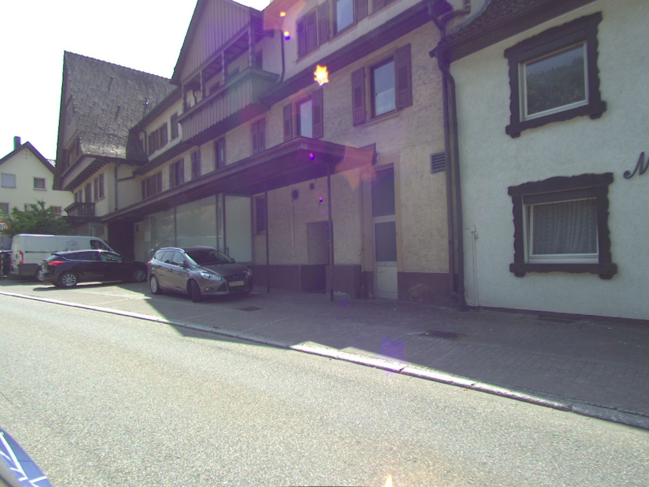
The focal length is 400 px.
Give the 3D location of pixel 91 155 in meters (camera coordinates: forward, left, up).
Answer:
(23.23, 13.33, 4.91)

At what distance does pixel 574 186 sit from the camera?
7038mm

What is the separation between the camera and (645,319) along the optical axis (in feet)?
20.6

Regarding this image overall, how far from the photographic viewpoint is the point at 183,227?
1832 cm

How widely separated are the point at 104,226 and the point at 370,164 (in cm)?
2061

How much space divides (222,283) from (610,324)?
8.63m

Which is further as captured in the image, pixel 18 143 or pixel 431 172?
pixel 18 143

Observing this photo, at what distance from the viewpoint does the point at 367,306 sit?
9.40m

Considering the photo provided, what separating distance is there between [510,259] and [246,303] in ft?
21.2

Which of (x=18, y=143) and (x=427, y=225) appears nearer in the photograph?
(x=427, y=225)

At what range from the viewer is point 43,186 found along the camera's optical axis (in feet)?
141

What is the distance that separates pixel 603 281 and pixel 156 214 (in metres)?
19.0

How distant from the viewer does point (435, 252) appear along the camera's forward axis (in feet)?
30.2

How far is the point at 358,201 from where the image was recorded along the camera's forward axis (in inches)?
434

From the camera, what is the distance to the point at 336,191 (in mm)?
11587

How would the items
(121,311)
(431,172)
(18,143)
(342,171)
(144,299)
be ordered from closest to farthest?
(431,172)
(121,311)
(342,171)
(144,299)
(18,143)

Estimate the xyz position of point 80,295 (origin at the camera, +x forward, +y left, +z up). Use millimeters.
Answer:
(13404, 8048, -1658)

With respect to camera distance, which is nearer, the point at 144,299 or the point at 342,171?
the point at 342,171

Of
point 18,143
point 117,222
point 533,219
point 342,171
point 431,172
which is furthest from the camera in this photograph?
point 18,143

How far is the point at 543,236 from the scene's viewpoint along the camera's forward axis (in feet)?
25.6

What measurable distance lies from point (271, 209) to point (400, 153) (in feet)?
18.9

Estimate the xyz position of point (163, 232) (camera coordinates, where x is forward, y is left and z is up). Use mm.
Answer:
(22095, 8756, 576)

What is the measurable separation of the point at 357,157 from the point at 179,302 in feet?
20.6
